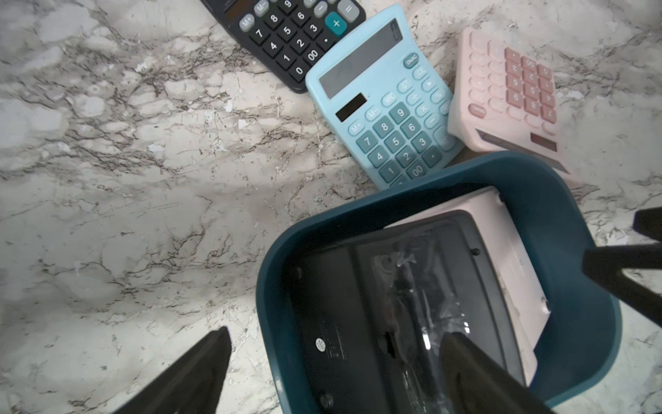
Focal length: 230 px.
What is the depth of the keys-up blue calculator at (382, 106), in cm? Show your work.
True size ≈ 12.2 cm
Opposite edges: (336, 135), (437, 74)
Apparent size = sqrt((437 - 336)^2 + (135 - 74)^2) = 118 px
Distance from the camera = focal length * true size / apparent size = 230 * 12.2 / 118 = 23.8 cm
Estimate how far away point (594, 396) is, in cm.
22.4
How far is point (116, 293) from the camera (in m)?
0.212
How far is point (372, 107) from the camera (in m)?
0.227
